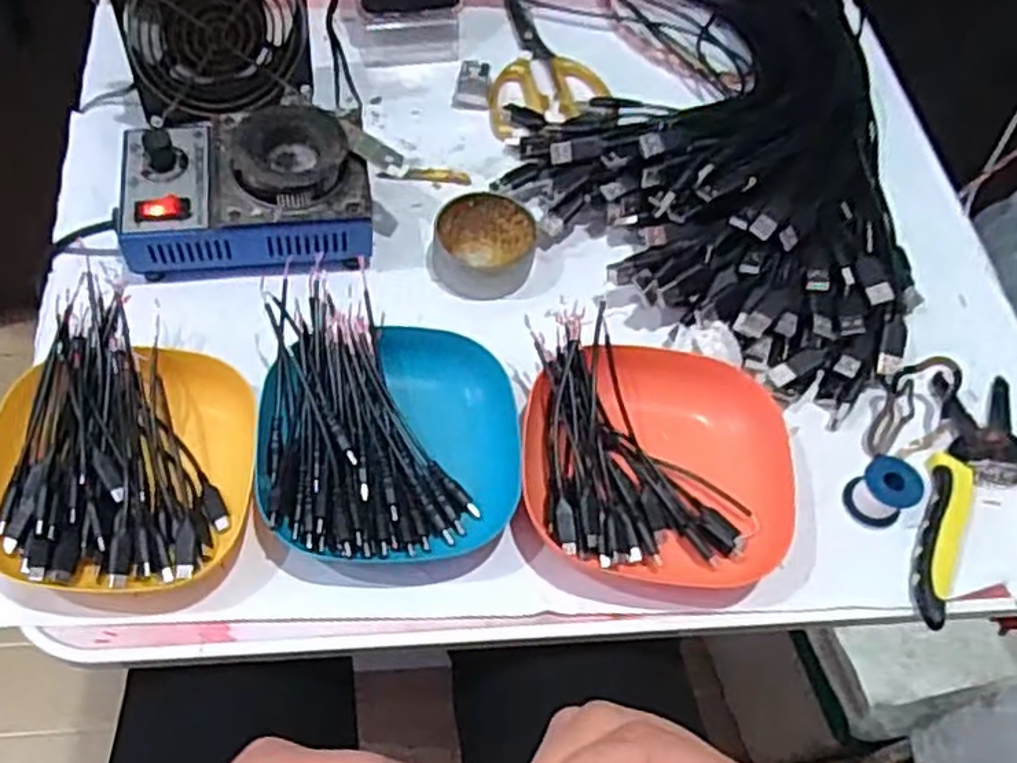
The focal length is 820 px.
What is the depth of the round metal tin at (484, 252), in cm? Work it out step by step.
Opposite edges: (484, 191), (484, 300)
True size: about 6.8 cm
Size in pixels = 300 - 191 = 109 px
Distance from the camera = focal length * true size / size in pixels = 820 * 6.8 / 109 = 51.2 cm
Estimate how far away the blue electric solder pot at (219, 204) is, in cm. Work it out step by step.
Opposite edges: (116, 211), (372, 193)
True size: about 15.7 cm
Size in pixels = sqrt((372 - 116)^2 + (211 - 193)^2) = 257 px
Distance from the camera = focal length * true size / size in pixels = 820 * 15.7 / 257 = 50.1 cm
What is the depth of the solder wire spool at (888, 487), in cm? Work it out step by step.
Opposite edges: (855, 520), (911, 465)
True size: about 4.3 cm
Size in pixels = sqrt((911 - 855)^2 + (520 - 465)^2) = 78 px
Distance from the camera = focal length * true size / size in pixels = 820 * 4.3 / 78 = 45.2 cm
